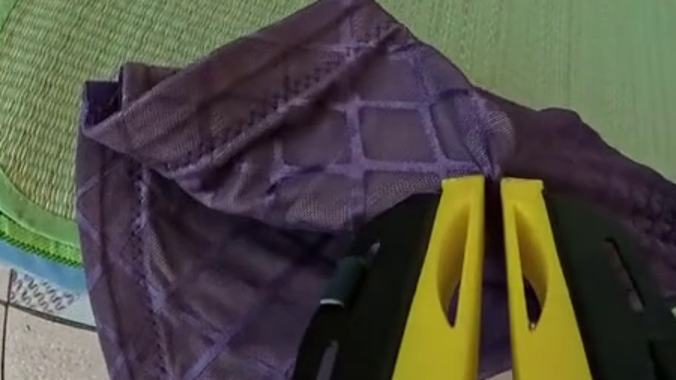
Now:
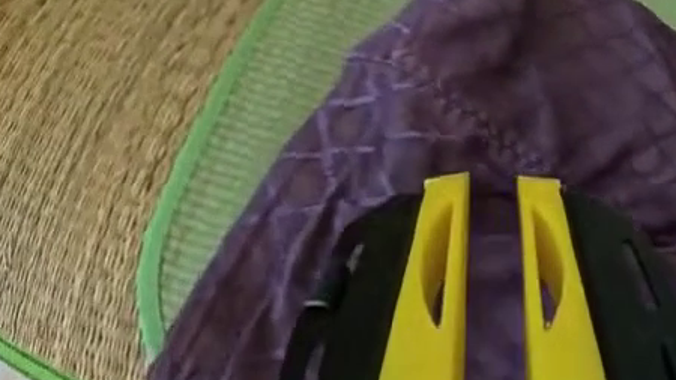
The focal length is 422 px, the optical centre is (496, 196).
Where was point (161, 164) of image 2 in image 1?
out of view
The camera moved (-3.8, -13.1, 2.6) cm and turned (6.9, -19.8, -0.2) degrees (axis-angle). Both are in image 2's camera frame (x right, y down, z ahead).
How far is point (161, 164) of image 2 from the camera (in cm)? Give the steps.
Match in image 1: out of view, so can't triangulate
Estimated depth ≈ 26.8 cm
